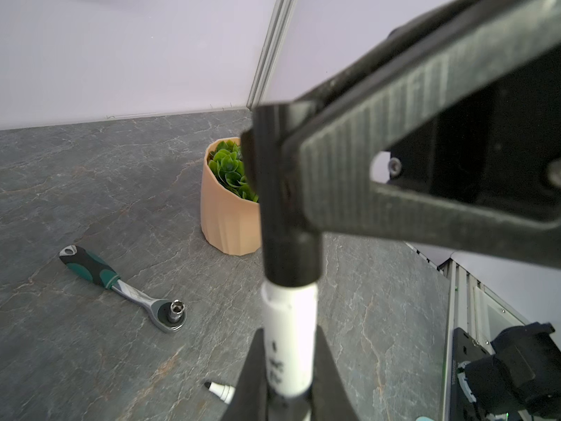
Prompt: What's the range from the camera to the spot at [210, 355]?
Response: Seen from the camera, the spot at [210, 355] lies at a depth of 26.8 centimetres.

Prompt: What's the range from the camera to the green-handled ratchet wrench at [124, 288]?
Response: Seen from the camera, the green-handled ratchet wrench at [124, 288] lies at a depth of 26.8 centimetres.

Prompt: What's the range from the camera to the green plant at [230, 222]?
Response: Seen from the camera, the green plant at [230, 222] lies at a depth of 30.3 centimetres.

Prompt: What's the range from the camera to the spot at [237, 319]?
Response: Seen from the camera, the spot at [237, 319] lies at a depth of 30.5 centimetres.

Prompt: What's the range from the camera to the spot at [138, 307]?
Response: Seen from the camera, the spot at [138, 307] lies at a depth of 27.0 centimetres.

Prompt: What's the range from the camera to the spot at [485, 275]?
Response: Seen from the camera, the spot at [485, 275] lies at a depth of 59.9 centimetres.

